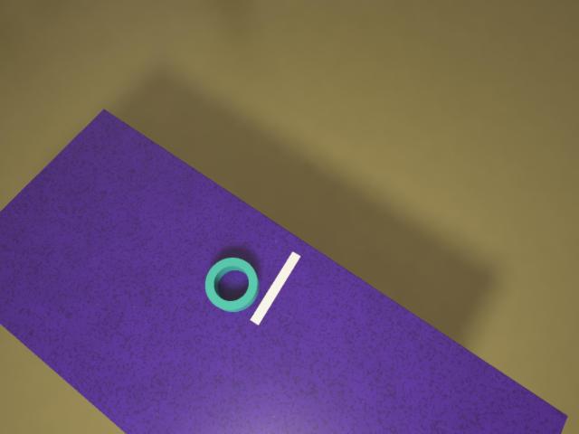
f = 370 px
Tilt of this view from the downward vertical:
19°
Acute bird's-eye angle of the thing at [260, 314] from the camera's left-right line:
59°
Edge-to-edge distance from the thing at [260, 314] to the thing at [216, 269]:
1.5 centimeters
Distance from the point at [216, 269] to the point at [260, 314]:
13.8 centimeters
